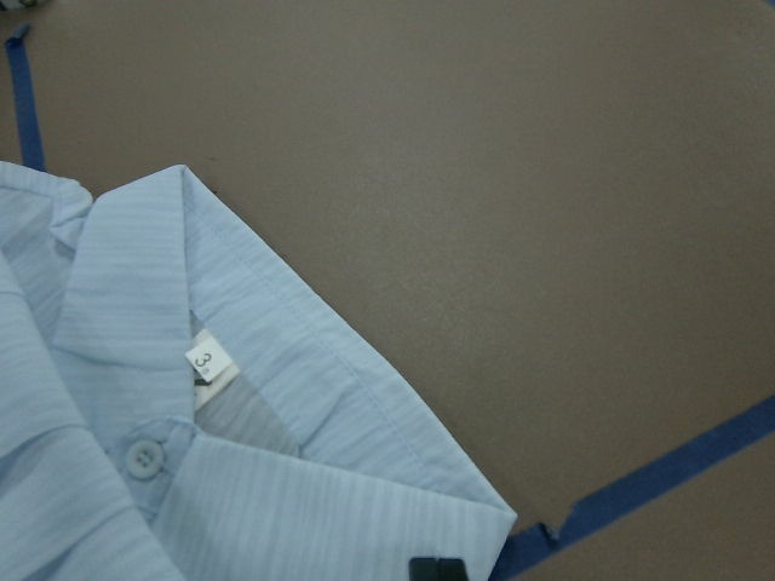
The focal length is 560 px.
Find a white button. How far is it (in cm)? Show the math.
Position in the image: (143, 454)
Edge pixels: (126, 459), (164, 459)
Apparent size = 164 - 126 = 38 px
True size ≈ 1.3 cm
Distance = focal length * true size / apparent size = 560 * 1.3 / 38 = 19.2 cm
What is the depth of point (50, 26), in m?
0.326
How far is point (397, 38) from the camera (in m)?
0.310
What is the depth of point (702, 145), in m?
0.258
